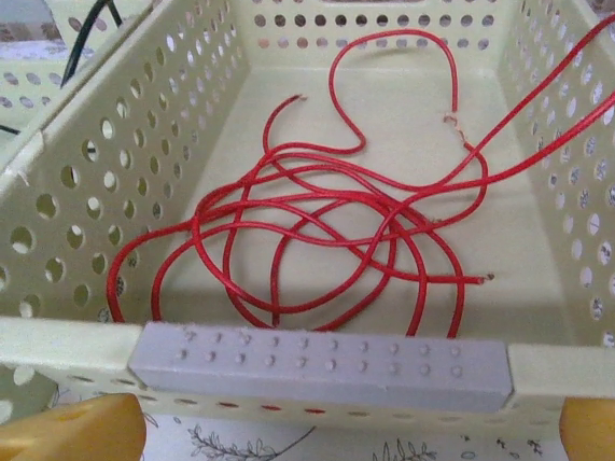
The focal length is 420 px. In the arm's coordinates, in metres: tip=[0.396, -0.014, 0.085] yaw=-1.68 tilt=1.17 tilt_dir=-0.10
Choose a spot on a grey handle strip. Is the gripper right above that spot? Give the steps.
Grey handle strip: at (323, 363)
Going straight down, the gripper lands at: (353, 413)
Offset right in the picture: about -0.006 m
Offset up in the picture: about 0.004 m
Picture right, in the arm's axes = (cos(yaw), sin(yaw)) = (cos(-1.68), sin(-1.68)) = (-0.109, -0.994)
Picture up, in the arm's axes = (-sin(yaw), cos(yaw)) = (0.994, -0.109)
Move = offset right * picture right + offset up * picture up = -0.006 * (-0.109, -0.994) + 0.004 * (0.994, -0.109) = (0.005, 0.006) m
Goal = tip + move = (0.396, -0.014) + (0.005, 0.006) = (0.401, -0.008) m
Distance to move = sqrt(0.005^2 + 0.006^2) = 0.008 m
Lined up (within 0.02 m)? 0.008 < 0.02, so yes
